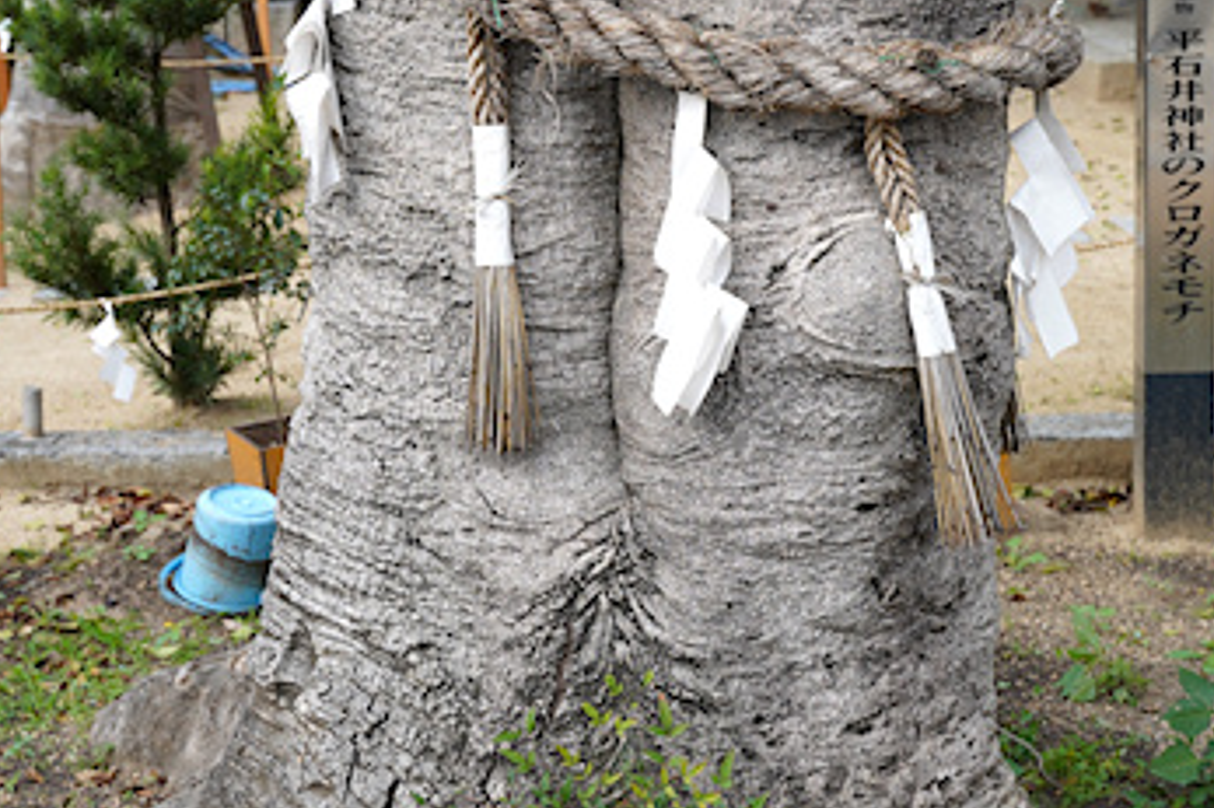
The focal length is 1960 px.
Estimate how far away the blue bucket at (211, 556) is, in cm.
375.8
